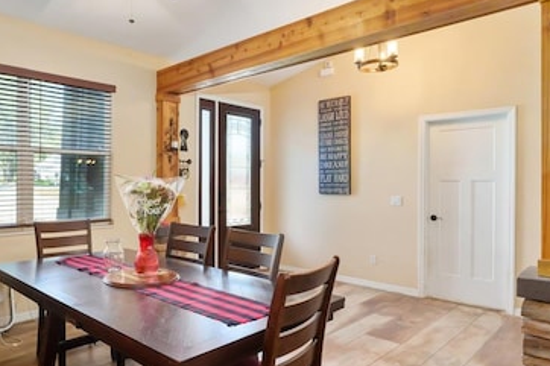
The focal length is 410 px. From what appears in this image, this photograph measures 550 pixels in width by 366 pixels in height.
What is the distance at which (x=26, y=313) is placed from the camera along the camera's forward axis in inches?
131

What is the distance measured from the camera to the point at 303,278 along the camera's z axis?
1.40 meters

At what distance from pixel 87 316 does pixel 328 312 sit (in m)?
0.98

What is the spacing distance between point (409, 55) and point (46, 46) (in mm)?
3896

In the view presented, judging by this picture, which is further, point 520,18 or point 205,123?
point 205,123

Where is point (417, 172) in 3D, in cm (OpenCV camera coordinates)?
(154, -11, 497)

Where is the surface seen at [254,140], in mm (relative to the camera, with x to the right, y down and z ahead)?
(-352, -627, 6128)

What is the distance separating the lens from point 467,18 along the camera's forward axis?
2.82 metres

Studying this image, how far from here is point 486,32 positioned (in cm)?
458

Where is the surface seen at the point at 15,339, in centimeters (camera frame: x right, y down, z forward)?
(-206, 125, 293)

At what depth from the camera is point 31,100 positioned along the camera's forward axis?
134 inches

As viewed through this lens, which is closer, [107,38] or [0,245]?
[0,245]

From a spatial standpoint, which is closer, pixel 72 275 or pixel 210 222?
pixel 72 275

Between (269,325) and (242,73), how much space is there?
297cm

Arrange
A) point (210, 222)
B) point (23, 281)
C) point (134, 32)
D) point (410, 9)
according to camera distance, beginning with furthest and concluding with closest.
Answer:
point (210, 222) → point (134, 32) → point (410, 9) → point (23, 281)

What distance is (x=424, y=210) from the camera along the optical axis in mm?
4948

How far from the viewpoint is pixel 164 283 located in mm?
2055

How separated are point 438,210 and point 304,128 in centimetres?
201

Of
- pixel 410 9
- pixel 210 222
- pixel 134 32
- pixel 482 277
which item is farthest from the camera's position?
pixel 210 222

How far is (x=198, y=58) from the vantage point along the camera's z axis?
4082 mm

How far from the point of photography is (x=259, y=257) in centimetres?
246

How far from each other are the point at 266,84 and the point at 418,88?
2121 mm

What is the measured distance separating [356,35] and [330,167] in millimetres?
2649
